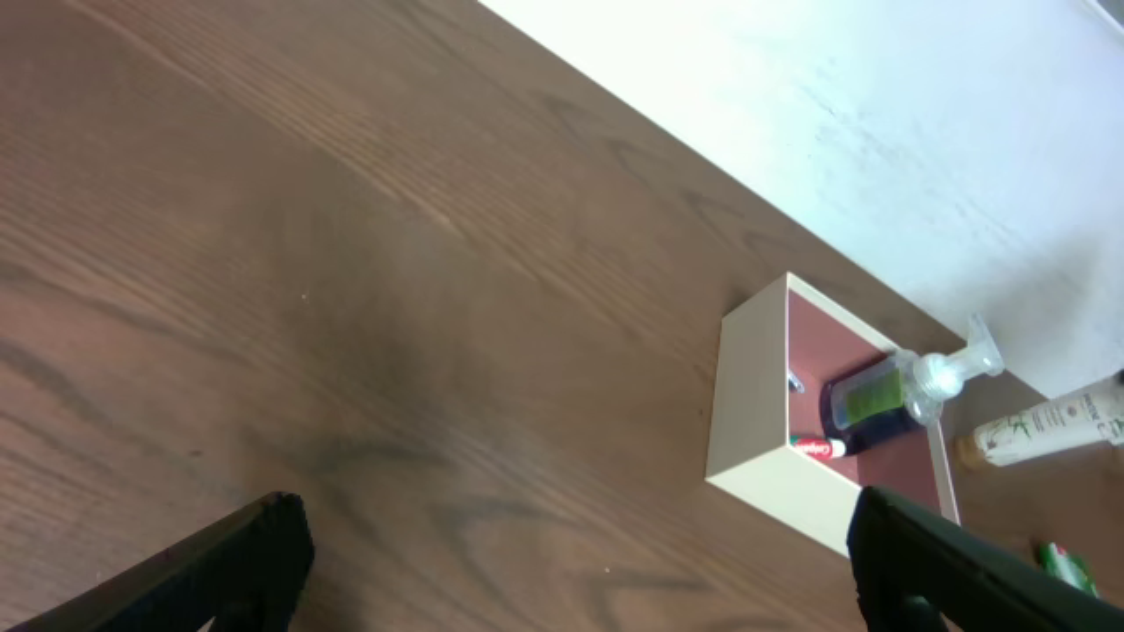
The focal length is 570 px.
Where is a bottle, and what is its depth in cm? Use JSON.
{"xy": [880, 402], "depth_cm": 52.9}
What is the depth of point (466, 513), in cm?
36.7
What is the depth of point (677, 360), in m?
0.532
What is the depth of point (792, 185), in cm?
73.9
